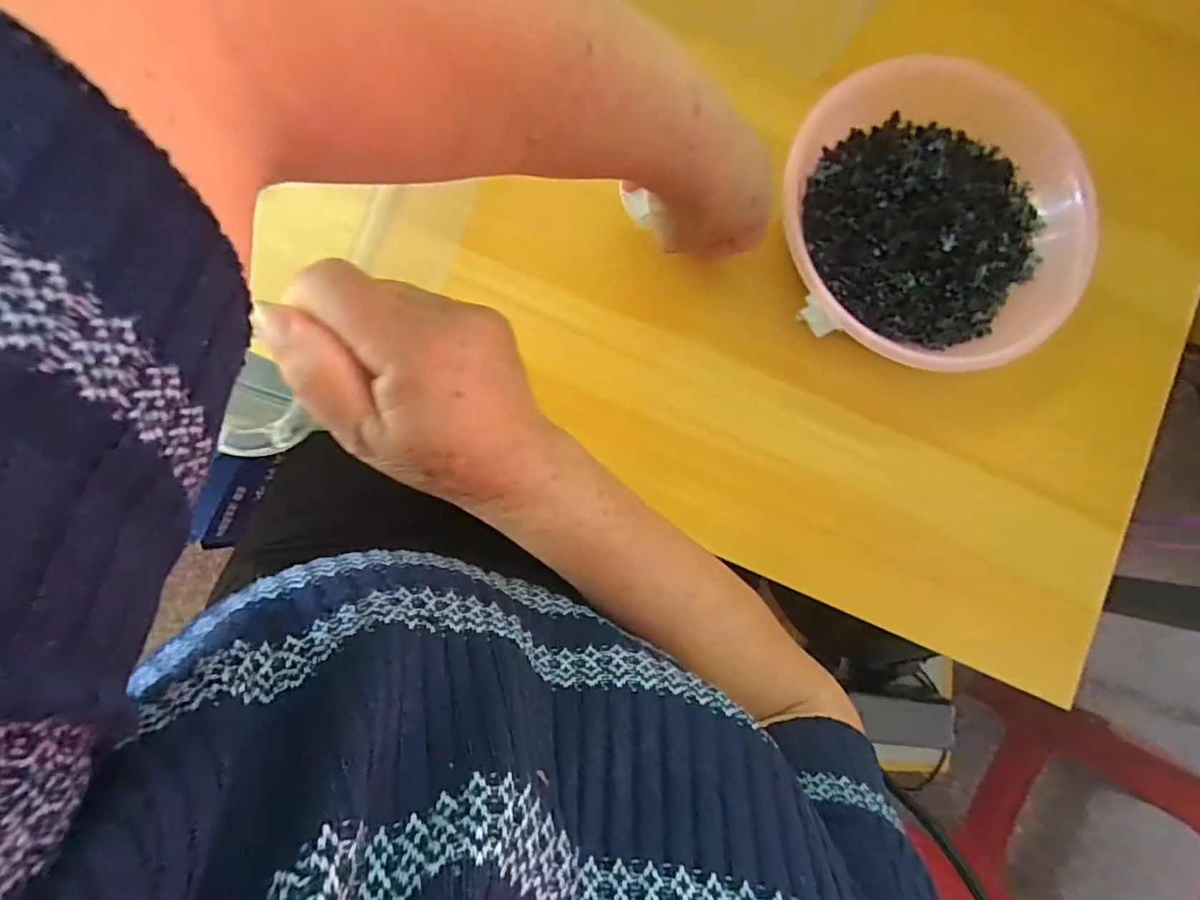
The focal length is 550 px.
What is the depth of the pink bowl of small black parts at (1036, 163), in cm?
33.7
